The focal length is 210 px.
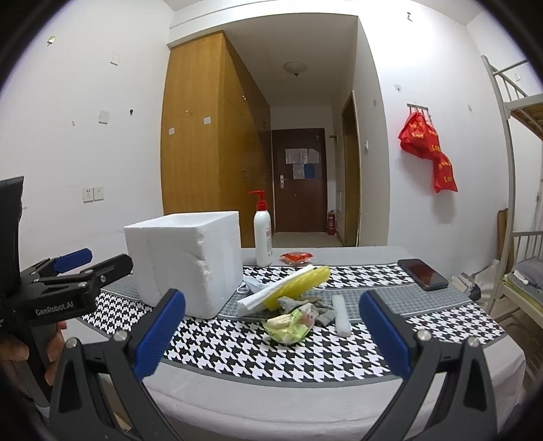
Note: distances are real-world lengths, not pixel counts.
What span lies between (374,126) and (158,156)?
73.57 inches

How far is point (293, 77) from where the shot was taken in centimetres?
241.0

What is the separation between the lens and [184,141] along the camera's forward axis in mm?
1527

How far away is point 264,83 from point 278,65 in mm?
592

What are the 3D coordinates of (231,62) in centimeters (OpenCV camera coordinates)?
(-40.6, -169.3, 155.8)

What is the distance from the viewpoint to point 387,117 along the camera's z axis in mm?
1143

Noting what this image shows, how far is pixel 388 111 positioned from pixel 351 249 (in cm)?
118.6

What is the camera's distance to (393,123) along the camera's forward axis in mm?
1144

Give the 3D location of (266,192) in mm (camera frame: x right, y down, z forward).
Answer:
(-94, -628, 3401)

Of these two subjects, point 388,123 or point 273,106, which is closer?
point 388,123

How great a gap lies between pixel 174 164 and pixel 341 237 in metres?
2.598

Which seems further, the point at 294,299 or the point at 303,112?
the point at 303,112

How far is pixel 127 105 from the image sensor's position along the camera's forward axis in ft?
3.488

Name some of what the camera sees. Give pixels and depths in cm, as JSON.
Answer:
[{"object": "pump bottle", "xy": [263, 239], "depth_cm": 53.0}, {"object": "phone", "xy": [422, 273], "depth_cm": 39.1}, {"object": "bench", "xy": [305, 363], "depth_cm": 21.9}, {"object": "crumpled green-and-yellow wrapper", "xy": [290, 326], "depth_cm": 25.8}, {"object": "yellow-and-white folded sheet", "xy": [288, 283], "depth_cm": 29.4}, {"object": "red packet", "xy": [297, 258], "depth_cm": 53.9}]

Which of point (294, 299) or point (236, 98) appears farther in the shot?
point (236, 98)

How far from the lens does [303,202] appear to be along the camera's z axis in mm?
3994

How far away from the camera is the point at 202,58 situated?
52.16 inches

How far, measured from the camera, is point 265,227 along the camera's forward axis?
52.7 cm
